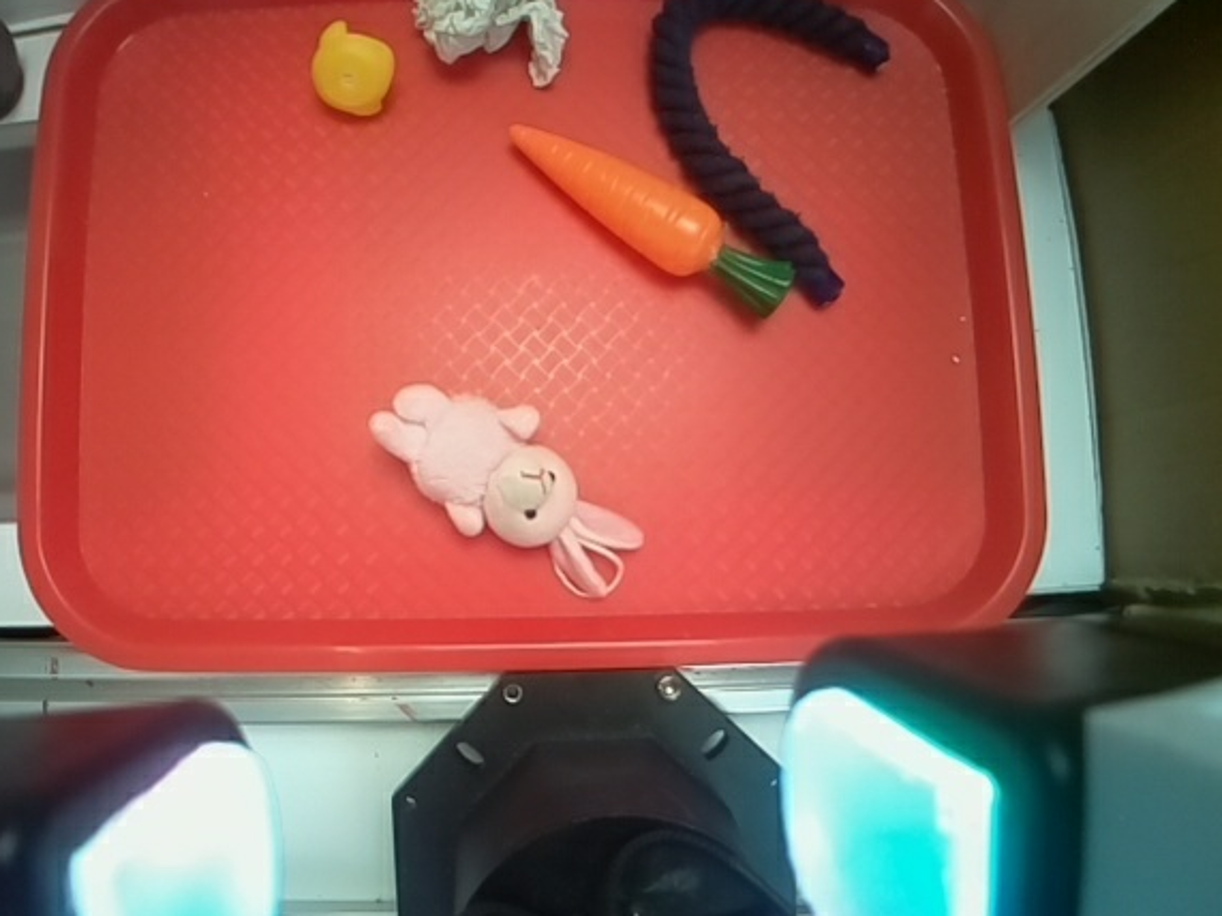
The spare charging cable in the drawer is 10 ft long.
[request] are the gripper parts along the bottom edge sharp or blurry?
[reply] Mostly blurry at the corners
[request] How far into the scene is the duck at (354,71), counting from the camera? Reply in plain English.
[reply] About 27.1 cm from the camera.
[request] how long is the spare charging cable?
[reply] The spare charging cable is 10 ft long.
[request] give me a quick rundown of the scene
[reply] A red tray holds a few loose items, including a plush bunny, a toy carrot, a dark rope, a small yellow object and a crumpled pale piece of material. Dark gripper hardware shows along the bottom of the frame, with bright glowing areas on both sides.
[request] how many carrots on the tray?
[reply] Just one
